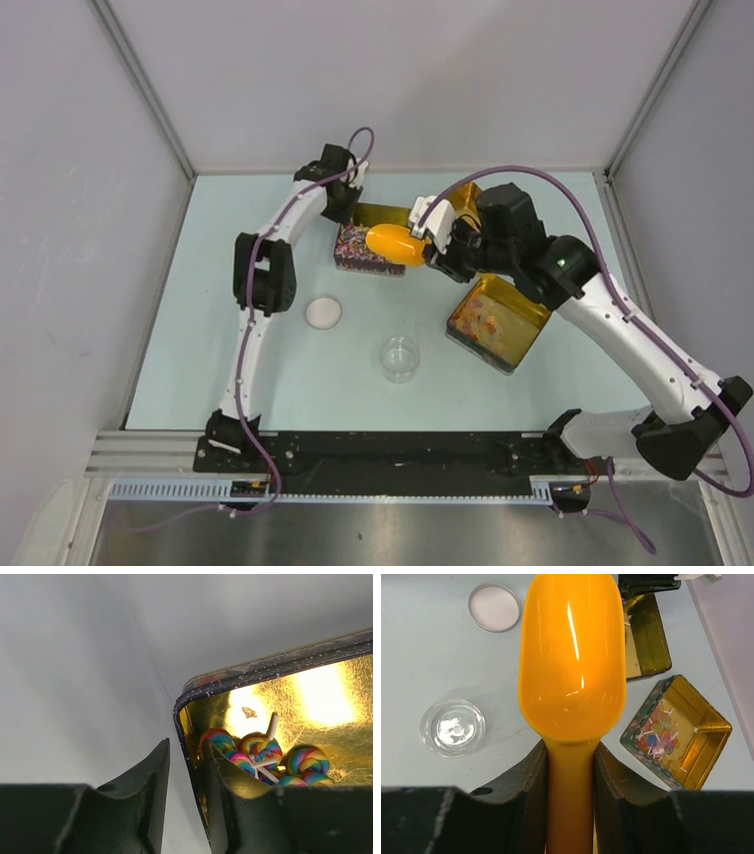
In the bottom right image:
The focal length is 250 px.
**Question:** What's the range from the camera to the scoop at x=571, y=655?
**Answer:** 13.3cm

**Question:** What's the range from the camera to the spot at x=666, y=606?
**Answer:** 54.6cm

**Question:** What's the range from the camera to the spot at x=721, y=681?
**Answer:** 56.9cm

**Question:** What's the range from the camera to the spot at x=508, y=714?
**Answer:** 42.7cm

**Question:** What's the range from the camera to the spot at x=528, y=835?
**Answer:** 7.1cm

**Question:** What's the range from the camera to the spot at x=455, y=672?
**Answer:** 40.9cm

